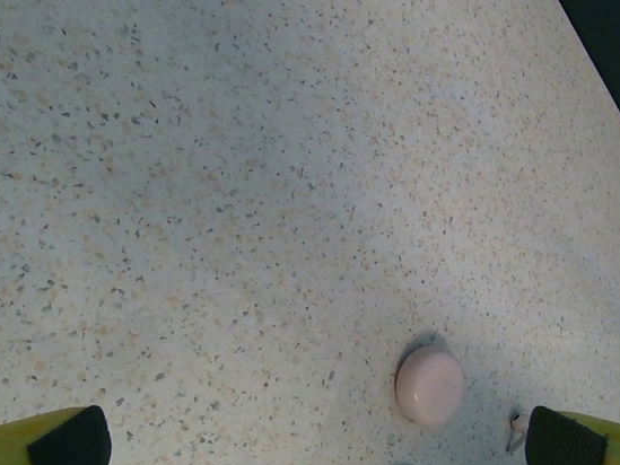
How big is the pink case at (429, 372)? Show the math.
Real span ~ 5.0 cm
Endpoints: (429, 343), (429, 426)
Apparent span = 426 - 343 = 83 px
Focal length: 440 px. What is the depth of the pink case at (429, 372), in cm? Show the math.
Depth = focal length * real span / apparent span = 440 * 5.0 / 83 = 26.5 cm
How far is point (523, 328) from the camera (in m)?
0.356
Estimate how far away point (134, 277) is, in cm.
19.1
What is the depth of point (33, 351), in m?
0.169
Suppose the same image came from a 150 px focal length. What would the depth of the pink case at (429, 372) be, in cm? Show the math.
Depth = focal length * real span / apparent span = 150 * 5.0 / 83 = 9.0 cm
